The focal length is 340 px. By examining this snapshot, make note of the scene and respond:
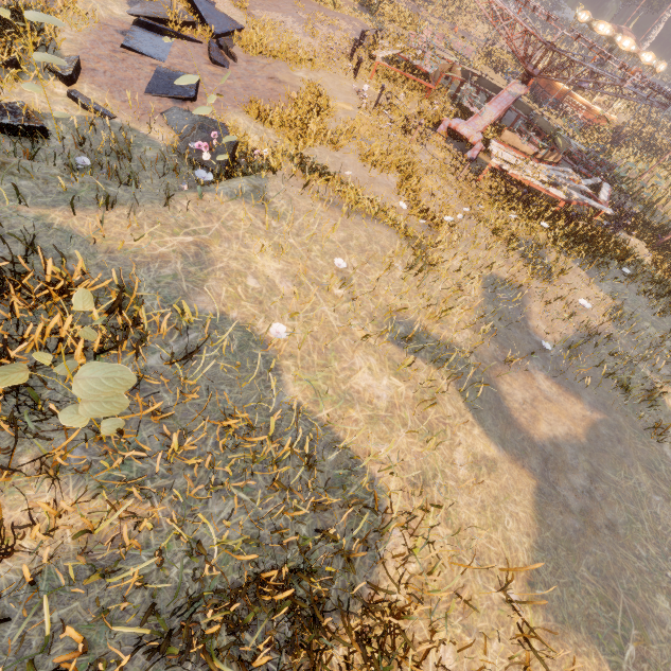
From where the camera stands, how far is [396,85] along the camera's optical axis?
559 inches

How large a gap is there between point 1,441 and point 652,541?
25.4ft

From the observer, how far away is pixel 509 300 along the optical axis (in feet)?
24.3

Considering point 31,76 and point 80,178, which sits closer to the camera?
point 80,178

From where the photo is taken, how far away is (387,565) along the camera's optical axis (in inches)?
129

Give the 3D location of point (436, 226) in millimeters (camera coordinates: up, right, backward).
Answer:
(2818, 2601, -8741)

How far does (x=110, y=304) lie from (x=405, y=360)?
372cm

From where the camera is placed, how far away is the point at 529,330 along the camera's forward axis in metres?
7.53

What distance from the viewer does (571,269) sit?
31.1 feet

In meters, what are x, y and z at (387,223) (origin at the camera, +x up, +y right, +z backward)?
(2.44, 1.13, -7.35)

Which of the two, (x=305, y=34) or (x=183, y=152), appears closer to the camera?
(x=183, y=152)

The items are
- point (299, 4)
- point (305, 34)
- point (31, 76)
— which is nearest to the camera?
point (31, 76)

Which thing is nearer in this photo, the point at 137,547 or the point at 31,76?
the point at 137,547

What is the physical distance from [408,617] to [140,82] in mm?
11087

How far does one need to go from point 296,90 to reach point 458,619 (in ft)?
42.1

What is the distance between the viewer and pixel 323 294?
5044 mm

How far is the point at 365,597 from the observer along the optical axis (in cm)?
305

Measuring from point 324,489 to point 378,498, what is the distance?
0.58 meters

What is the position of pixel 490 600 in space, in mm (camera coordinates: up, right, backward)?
(-2695, 1574, -3459)

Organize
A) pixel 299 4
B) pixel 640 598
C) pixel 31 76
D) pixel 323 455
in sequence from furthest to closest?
1. pixel 299 4
2. pixel 31 76
3. pixel 640 598
4. pixel 323 455

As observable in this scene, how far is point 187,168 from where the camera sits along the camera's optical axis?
22.6 feet

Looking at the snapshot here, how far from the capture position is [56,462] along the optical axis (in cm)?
258

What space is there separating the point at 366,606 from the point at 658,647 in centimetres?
391
